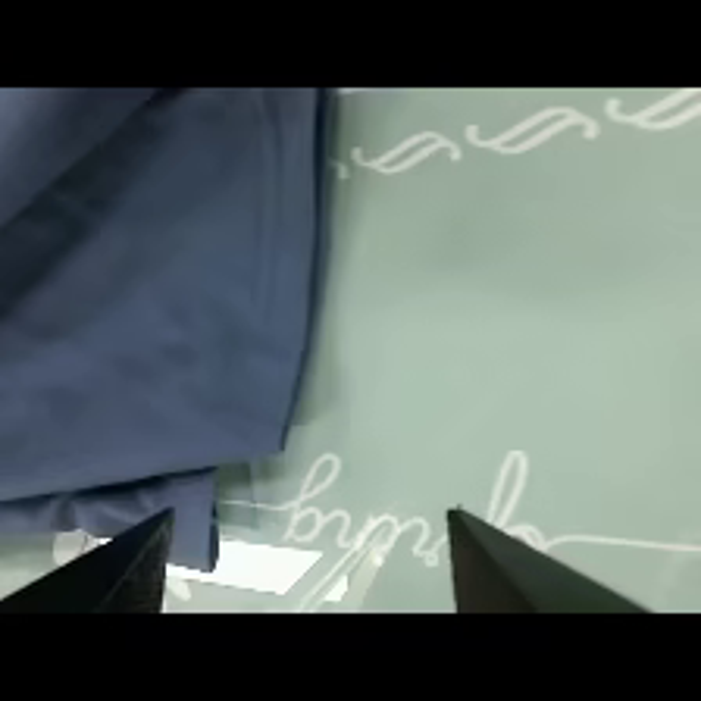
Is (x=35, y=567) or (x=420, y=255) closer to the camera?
(x=420, y=255)

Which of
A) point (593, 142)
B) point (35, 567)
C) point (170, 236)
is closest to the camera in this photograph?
point (593, 142)

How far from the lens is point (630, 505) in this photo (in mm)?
217

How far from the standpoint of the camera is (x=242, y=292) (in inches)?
10.22

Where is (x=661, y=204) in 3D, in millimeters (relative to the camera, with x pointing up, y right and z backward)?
(48, 92, -186)

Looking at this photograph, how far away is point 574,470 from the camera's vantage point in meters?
0.222

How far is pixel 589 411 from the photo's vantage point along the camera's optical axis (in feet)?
0.698

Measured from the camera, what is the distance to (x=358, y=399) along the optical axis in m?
0.251

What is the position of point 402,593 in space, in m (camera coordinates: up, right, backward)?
(-0.077, 0.037, -0.270)

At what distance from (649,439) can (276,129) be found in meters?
0.147

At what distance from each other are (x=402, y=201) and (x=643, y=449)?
102 mm

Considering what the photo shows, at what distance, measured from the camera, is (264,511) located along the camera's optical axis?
11.43 inches

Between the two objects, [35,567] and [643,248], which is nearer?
[643,248]

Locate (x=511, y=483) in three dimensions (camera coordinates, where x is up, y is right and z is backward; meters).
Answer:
(-0.031, 0.067, -0.233)

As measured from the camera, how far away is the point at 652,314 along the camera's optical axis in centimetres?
19.5

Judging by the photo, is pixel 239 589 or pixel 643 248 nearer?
pixel 643 248

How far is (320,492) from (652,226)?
14.5 cm

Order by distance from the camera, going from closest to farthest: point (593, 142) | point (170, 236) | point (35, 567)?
point (593, 142), point (170, 236), point (35, 567)

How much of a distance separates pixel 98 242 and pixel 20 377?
7.7 centimetres

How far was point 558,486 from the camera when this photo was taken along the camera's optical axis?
22.6 centimetres

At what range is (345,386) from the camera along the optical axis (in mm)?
252

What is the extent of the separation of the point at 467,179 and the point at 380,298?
46 mm

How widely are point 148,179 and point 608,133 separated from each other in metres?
0.155
